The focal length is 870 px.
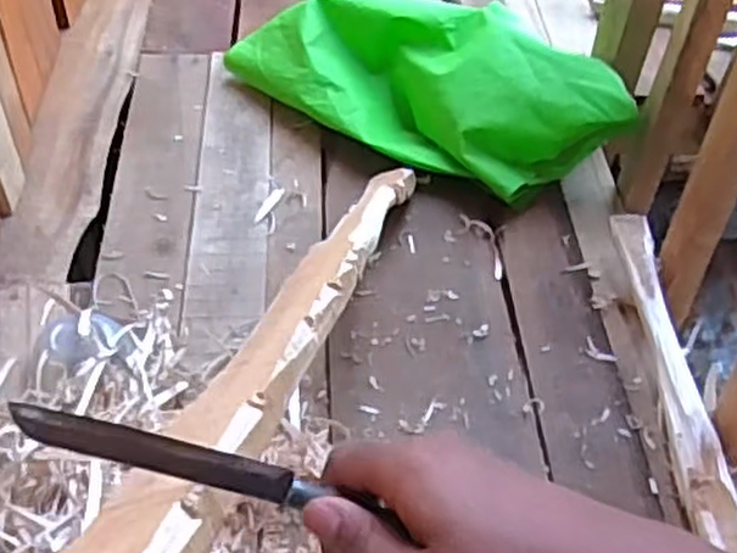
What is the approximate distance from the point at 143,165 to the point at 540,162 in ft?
1.520

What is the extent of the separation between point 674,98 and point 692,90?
0.077 feet

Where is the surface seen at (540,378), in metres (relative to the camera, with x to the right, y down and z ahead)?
(0.169, 0.100, 0.848)

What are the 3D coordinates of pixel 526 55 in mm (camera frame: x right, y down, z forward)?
(184, -257, 1007)

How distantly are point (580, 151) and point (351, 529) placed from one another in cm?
73.1

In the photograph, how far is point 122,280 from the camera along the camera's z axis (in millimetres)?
917

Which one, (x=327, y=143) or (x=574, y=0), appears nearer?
(x=327, y=143)

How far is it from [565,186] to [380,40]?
292 mm

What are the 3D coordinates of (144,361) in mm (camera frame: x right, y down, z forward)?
(-216, 82, 845)

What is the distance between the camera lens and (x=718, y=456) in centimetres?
75.3

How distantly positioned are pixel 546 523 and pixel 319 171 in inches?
29.98

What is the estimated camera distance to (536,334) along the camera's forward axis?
2.910ft

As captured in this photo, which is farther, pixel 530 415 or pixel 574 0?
pixel 574 0

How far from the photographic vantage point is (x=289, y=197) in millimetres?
1009

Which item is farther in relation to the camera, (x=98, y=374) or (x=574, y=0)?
(x=574, y=0)

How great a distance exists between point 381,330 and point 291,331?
1.195 ft

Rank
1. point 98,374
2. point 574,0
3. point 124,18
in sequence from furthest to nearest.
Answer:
1. point 574,0
2. point 124,18
3. point 98,374

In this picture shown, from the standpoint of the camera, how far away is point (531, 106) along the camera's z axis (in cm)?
96.6

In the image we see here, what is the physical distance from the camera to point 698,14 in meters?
0.884

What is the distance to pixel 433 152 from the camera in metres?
1.020

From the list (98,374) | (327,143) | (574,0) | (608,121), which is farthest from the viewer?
(574,0)

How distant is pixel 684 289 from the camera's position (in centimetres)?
89.2

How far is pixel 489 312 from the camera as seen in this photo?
2.970 ft
